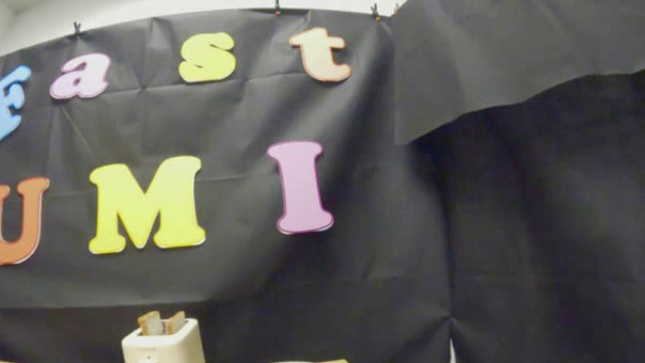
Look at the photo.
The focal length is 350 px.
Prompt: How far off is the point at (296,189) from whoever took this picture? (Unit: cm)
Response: 92.2

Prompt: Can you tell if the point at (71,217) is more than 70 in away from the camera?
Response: No.

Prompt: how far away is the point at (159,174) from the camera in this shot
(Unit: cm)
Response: 89.4

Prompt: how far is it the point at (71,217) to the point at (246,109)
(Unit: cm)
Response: 63.2

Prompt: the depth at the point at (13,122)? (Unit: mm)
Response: 790

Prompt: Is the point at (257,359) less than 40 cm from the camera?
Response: No.

